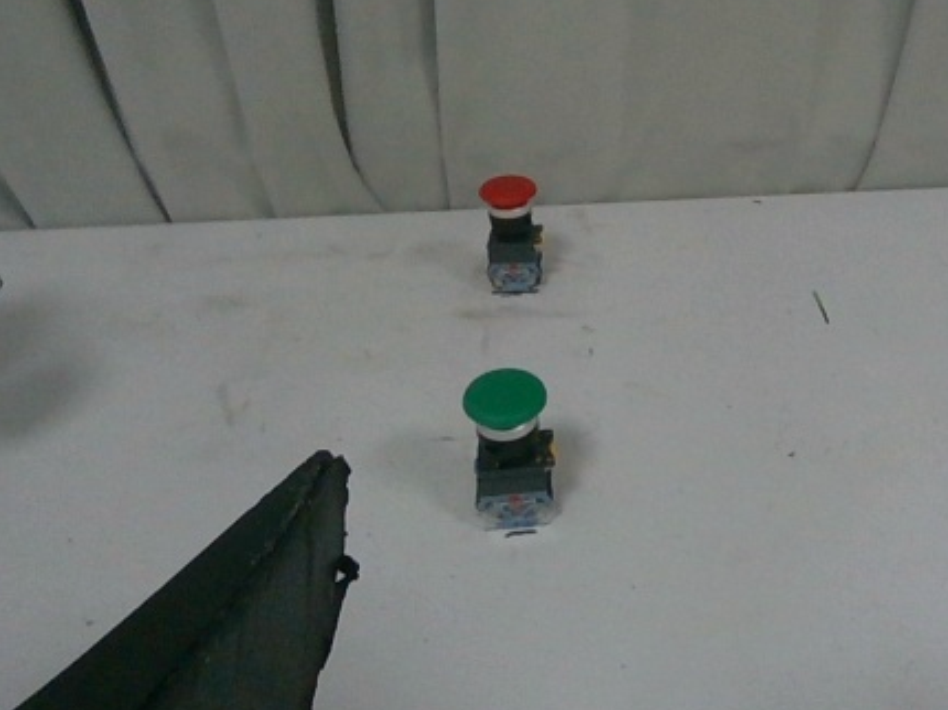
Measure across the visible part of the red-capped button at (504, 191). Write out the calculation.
True span: about 3.8 cm
Opposite edges: (479, 191), (536, 191)
Span in pixels = 536 - 479 = 57 px
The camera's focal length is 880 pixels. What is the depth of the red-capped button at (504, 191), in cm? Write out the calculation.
Depth = focal length * true span / span in pixels = 880 * 3.8 / 57 = 58.7 cm
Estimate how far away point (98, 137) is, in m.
0.656
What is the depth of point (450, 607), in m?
0.389
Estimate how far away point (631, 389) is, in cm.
51.7
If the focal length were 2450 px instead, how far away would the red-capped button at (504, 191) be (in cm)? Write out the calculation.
Depth = focal length * true span / span in pixels = 2450 * 3.8 / 57 = 163.3 cm
